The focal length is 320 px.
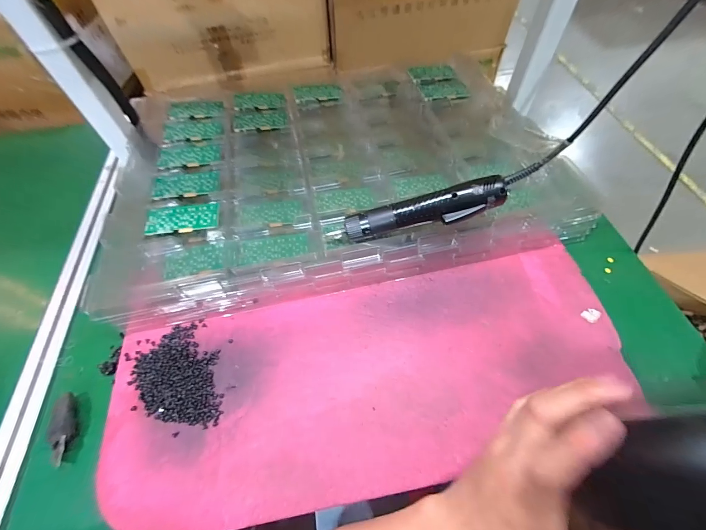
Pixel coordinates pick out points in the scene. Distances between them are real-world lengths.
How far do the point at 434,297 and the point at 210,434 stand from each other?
31.2cm

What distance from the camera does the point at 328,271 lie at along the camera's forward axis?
0.404 metres

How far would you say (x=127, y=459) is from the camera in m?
0.340

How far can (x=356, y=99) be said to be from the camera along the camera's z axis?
24.15 inches

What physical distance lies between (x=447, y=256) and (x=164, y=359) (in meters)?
0.391

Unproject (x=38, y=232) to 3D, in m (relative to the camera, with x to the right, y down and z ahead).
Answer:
(-1.047, -0.108, 1.054)

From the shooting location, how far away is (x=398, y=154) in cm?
53.5

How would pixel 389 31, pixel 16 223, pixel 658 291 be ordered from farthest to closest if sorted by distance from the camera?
pixel 16 223 > pixel 389 31 > pixel 658 291

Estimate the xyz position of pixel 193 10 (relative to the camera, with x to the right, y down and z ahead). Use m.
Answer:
(-0.380, -0.605, 0.754)

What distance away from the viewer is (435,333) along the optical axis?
39.7 cm

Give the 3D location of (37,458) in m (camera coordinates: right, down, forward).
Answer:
(-0.346, 0.213, 0.348)

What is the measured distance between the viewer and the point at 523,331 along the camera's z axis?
0.393 metres

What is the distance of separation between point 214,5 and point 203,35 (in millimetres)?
75

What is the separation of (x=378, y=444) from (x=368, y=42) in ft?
3.241

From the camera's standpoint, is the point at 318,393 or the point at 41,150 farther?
the point at 41,150

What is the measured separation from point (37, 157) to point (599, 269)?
1.514 metres

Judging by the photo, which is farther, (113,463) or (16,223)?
(16,223)

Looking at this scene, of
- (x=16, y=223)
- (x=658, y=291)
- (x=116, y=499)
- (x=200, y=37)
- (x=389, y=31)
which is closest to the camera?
(x=116, y=499)

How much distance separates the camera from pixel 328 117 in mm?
598

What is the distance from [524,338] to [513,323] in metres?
0.022

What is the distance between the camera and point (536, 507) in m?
0.168

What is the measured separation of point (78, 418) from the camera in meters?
0.364
